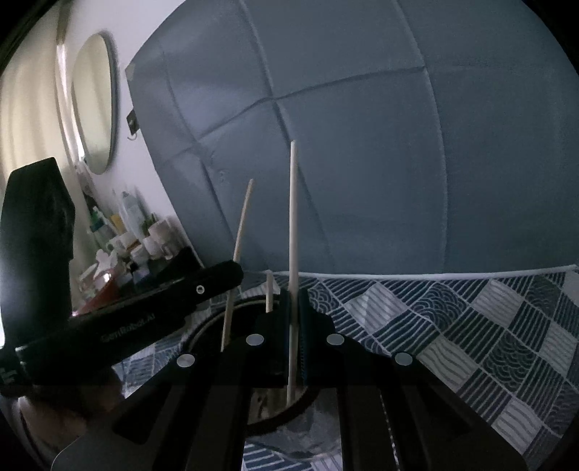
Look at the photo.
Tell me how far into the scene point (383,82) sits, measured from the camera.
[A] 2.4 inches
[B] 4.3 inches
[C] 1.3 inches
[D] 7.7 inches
[D]

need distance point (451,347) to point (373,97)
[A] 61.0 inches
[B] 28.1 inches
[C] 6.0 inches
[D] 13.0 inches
[D]

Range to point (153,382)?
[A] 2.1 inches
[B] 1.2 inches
[A]

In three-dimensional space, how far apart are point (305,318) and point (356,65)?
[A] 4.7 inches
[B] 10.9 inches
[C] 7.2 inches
[B]

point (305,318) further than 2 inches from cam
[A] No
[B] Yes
[B]

